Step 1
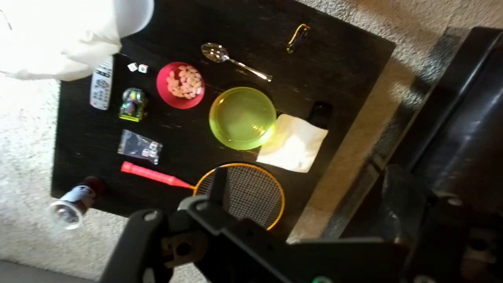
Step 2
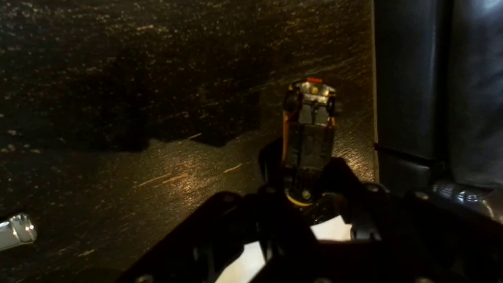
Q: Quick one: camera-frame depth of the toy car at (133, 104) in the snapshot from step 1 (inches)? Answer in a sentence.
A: The camera is separated from the toy car at (133, 104) in the snapshot from step 1 by 30.3 in.
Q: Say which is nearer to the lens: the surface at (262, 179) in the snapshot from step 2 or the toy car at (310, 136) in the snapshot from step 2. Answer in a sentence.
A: Between the toy car at (310, 136) in the snapshot from step 2 and the surface at (262, 179) in the snapshot from step 2, the nearer to the camera turns out to be the toy car at (310, 136) in the snapshot from step 2.
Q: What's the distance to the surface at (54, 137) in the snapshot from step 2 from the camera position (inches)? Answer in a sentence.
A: Measured from the camera, the surface at (54, 137) in the snapshot from step 2 is 5.8 in away.
